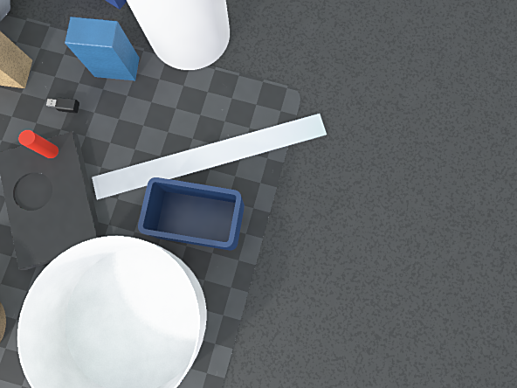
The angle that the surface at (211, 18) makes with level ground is 89°.
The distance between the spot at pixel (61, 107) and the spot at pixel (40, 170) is 0.080m.
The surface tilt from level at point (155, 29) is 89°.
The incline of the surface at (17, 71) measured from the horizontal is 90°.
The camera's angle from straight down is 10°.
